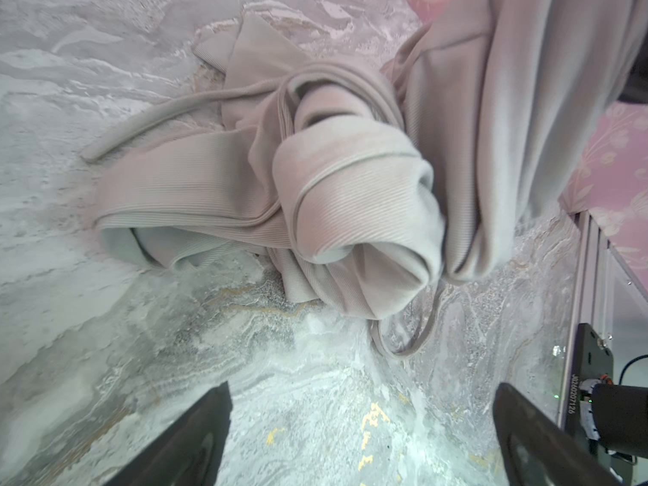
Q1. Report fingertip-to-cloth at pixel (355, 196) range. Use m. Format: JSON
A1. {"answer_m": 0.064}

